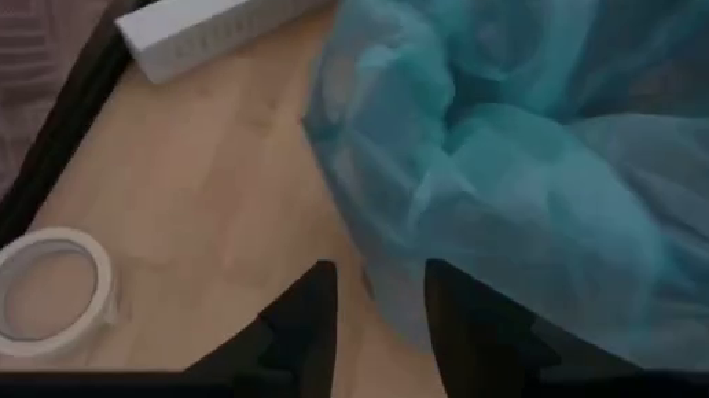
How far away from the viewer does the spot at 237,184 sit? I'd say 16.1 inches.
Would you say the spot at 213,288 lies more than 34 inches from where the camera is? no
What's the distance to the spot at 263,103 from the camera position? The depth is 17.8 inches.
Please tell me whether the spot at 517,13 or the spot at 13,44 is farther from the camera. The spot at 13,44, by depth.
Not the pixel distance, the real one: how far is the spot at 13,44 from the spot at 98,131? About 34.1 inches.
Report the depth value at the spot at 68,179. The camera is 15.7 inches from the spot at 68,179.
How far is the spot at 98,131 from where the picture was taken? Roughly 16.7 inches from the viewpoint.
